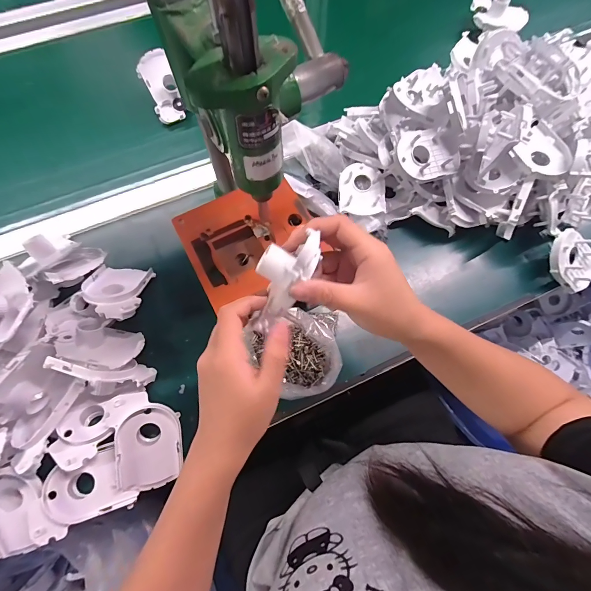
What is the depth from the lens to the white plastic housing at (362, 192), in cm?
45.5
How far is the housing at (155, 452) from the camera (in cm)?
35.0
